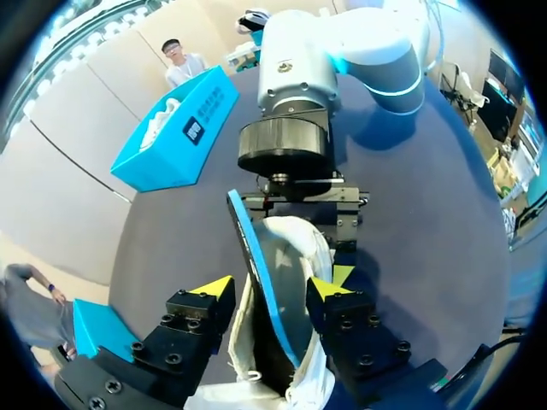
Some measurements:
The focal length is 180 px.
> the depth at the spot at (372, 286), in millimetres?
approx. 182 millimetres
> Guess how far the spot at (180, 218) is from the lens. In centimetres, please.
approx. 35 centimetres
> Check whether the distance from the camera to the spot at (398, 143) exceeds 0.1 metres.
yes
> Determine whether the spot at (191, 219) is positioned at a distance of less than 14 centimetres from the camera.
no
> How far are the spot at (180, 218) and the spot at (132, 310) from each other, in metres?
approx. 0.29 metres
